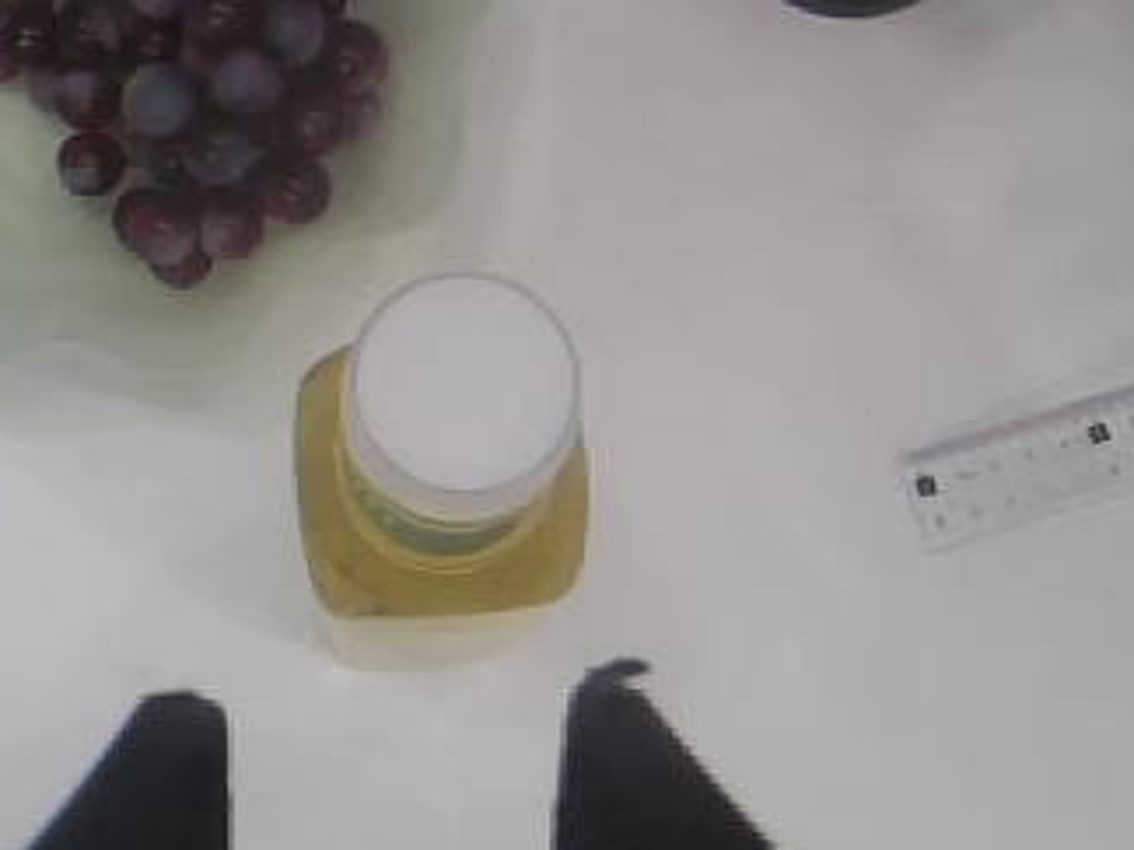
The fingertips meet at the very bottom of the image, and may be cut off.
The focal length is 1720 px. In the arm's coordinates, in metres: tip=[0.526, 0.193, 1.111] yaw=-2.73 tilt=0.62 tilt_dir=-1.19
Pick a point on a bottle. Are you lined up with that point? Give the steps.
Bottle: pixel (453, 452)
Going straight down, the gripper lands at: (348, 813)
Gap right in the picture ≈ 0.014 m
Gap up in the picture ≈ 0.056 m
Picture right, in the arm's axes = (cos(yaw), sin(yaw)) = (cos(-2.73), sin(-2.73)) = (-0.916, -0.400)
Picture up, in the arm's axes = (-sin(yaw), cos(yaw)) = (0.400, -0.916)
Move = gap right · picture right + gap up · picture up = 0.014 · (-0.916, -0.400) + 0.056 · (0.400, -0.916) = (0.010, -0.057) m
New position = tip + move = (0.526, 0.193) + (0.010, -0.057) = (0.536, 0.136) m
Distance to move = √(0.010² + (-0.057)²) = 0.058 m
Lined up (within 0.02 m)? 0.058 ≥ 0.02, so no
